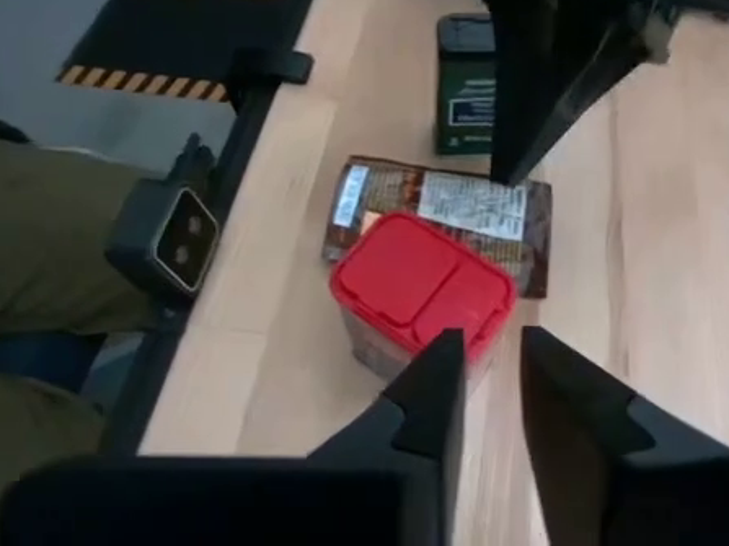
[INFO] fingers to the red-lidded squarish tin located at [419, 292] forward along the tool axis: 87 mm.
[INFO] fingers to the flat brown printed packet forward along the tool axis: 197 mm.
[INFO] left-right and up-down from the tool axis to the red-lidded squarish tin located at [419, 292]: 19 mm left; 28 mm down.
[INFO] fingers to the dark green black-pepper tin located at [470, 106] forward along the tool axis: 212 mm.
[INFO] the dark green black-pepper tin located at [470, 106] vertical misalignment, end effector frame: 30 mm up.
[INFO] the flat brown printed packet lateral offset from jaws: 11 mm left.
